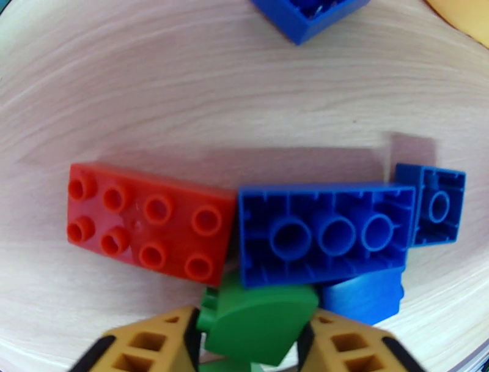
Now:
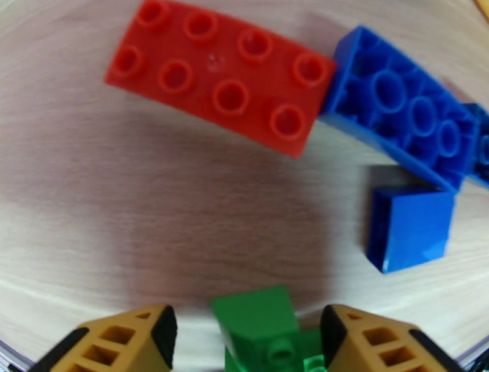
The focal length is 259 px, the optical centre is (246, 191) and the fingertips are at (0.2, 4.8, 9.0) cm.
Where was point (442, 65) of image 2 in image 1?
[383, 118]
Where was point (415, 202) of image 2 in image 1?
[358, 283]
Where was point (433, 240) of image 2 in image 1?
[384, 304]
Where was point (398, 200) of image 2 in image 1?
[338, 286]
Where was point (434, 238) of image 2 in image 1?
[384, 304]
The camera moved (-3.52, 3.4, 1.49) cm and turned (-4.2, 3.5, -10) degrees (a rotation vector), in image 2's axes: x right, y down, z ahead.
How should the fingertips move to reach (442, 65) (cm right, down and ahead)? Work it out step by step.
Same point in image 1: (383, 118)
Lens distortion: too large to triangulate
Depth ~ 8.2 cm
Right of the camera ~ 9.5 cm
Down from the camera ~ -6.0 cm
Offset = (right, down, depth) - fingertips = (9.5, -6.0, 8.2) - (0.2, 4.8, 9.0) = (9.3, -10.8, -0.8) cm
If I closed now, would that point be between the fingertips? no
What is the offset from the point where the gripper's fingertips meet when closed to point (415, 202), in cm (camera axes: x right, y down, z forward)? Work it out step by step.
Same point in image 1: (358, 283)
Lens distortion: too large to triangulate
Depth ~ 7.9 cm
Right of the camera ~ 6.2 cm
Down from the camera ~ 0.4 cm
Offset = (right, down, depth) - fingertips = (6.2, 0.4, 7.9) - (0.2, 4.8, 9.0) = (6.0, -4.4, -1.1) cm
If I closed now, would that point be between the fingertips? no
